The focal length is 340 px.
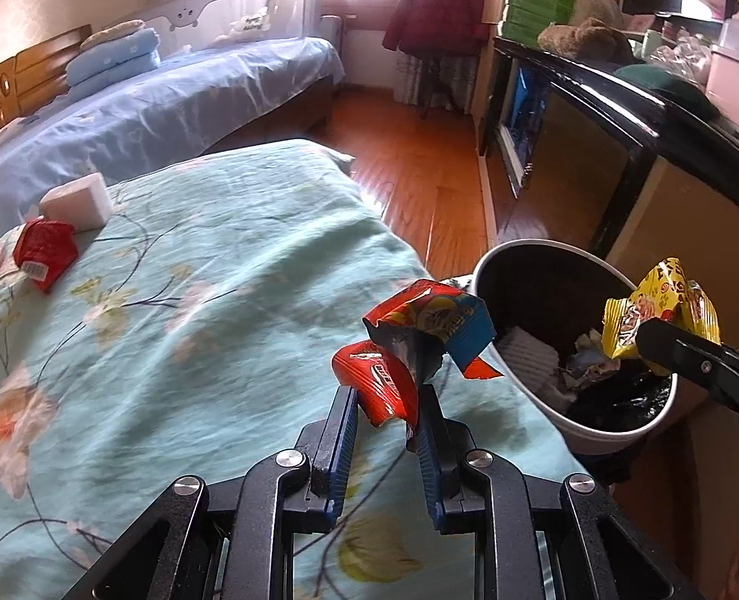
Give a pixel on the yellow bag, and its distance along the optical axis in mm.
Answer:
(662, 311), 112 mm

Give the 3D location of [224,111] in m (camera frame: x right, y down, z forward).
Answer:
(-0.420, -0.543, 0.815)

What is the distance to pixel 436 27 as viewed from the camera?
1.55m

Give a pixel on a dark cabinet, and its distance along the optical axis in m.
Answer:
(648, 128), 0.214 m

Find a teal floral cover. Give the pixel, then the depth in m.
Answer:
[205,289], 0.207 m

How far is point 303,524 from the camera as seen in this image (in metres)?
0.07

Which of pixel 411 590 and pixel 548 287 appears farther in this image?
pixel 548 287

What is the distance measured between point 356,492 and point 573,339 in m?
0.31

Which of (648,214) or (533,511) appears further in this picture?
(648,214)

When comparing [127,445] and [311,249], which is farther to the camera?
[311,249]

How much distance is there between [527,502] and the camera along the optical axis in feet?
0.19

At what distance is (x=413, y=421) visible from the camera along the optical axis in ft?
0.33

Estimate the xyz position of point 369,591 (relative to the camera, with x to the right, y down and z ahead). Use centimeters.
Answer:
(-0.1, 11.2, 9.6)

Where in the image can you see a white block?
[77, 203]

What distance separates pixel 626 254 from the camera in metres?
0.30

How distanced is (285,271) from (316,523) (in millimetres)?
164

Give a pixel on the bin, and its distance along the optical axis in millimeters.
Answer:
(510, 255), 291 millimeters

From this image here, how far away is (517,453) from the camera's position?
14.1 centimetres

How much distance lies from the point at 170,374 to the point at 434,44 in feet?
7.42

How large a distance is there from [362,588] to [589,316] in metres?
0.34

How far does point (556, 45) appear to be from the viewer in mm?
692

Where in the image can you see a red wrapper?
(44, 253)

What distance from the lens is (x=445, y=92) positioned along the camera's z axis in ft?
6.83
